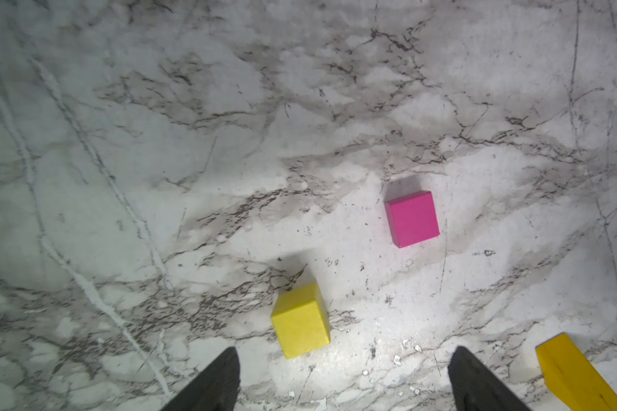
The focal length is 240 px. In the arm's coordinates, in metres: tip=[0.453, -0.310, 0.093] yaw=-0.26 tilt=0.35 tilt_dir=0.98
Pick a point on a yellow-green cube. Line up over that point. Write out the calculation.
Yellow-green cube: at (300, 316)
Where the gripper would land: (326, 280)
Gap right in the picture: about -0.018 m
Gap up in the picture: about -0.010 m
Picture right, in the arm's axes = (cos(yaw), sin(yaw)) = (cos(-0.26), sin(-0.26)) = (0.966, -0.257)
Picture up, in the arm's axes = (-sin(yaw), cos(yaw)) = (0.257, 0.966)
Move = gap right * picture right + gap up * picture up = -0.018 * (0.966, -0.257) + (-0.010) * (0.257, 0.966) = (-0.020, -0.005) m
New position = tip + move = (0.453, -0.310) + (-0.020, -0.005) = (0.433, -0.315) m
Length of the move = sqrt((-0.020)^2 + (-0.005)^2) = 0.021 m
Lined up before the move (within 0.02 m)? 0.021 >= 0.02, so no
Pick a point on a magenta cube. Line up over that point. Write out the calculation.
Magenta cube: at (411, 216)
Where the gripper would land: (326, 280)
Gap right in the picture: about 0.056 m
Gap up in the picture: about 0.046 m
Picture right, in the arm's axes = (cos(yaw), sin(yaw)) = (cos(-0.26), sin(-0.26)) = (0.966, -0.257)
Picture up, in the arm's axes = (-sin(yaw), cos(yaw)) = (0.257, 0.966)
Move = gap right * picture right + gap up * picture up = 0.056 * (0.966, -0.257) + 0.046 * (0.257, 0.966) = (0.066, 0.030) m
New position = tip + move = (0.453, -0.310) + (0.066, 0.030) = (0.519, -0.280) m
Length of the move = sqrt(0.066^2 + 0.030^2) = 0.072 m
Lined up before the move (within 0.02 m)? 0.072 >= 0.02, so no
